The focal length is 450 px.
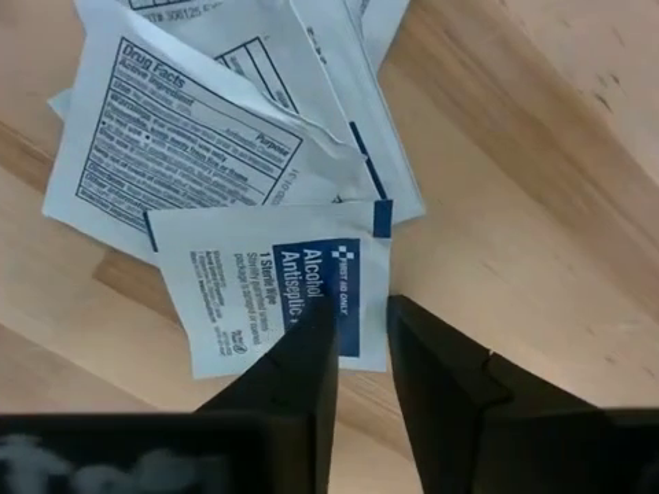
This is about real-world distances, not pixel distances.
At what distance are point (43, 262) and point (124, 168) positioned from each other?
0.035 meters

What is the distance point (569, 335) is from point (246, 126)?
0.306 feet

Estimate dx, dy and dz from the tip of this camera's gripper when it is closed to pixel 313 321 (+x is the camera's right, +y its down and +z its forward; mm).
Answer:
(-14, -3, -20)

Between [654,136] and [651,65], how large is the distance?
0.014 meters

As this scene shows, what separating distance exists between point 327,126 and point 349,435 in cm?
9.3

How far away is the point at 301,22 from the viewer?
77 mm

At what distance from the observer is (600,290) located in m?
0.106

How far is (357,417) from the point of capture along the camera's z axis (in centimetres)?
13.0

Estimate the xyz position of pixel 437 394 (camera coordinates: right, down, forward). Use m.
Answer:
(0.018, 0.025, 0.075)

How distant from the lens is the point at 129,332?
116mm

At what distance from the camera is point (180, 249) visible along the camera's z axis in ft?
0.332

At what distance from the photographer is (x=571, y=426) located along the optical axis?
1.62 inches

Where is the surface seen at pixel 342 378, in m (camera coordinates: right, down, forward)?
(0.004, 0.036, 0.123)

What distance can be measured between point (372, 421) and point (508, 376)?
73mm

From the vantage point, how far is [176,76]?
0.270 feet

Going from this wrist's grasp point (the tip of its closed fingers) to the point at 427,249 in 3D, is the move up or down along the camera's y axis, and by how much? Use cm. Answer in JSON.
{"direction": "up", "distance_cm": 1.8}

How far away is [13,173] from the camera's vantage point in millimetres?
95

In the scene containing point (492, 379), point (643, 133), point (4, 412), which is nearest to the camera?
point (492, 379)

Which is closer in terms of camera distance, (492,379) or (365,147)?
(492,379)

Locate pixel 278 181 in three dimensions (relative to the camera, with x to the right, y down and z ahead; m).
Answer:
(-0.011, -0.013, 0.092)

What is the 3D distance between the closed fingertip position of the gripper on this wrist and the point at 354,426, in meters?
0.041

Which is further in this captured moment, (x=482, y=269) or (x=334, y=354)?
(x=482, y=269)

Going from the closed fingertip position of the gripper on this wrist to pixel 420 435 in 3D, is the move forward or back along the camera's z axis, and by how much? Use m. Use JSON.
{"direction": "back", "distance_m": 0.025}

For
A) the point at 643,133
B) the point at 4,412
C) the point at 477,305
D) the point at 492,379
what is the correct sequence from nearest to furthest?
the point at 492,379 < the point at 643,133 < the point at 477,305 < the point at 4,412

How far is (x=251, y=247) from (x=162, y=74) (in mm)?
39

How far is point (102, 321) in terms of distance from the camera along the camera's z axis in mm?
115
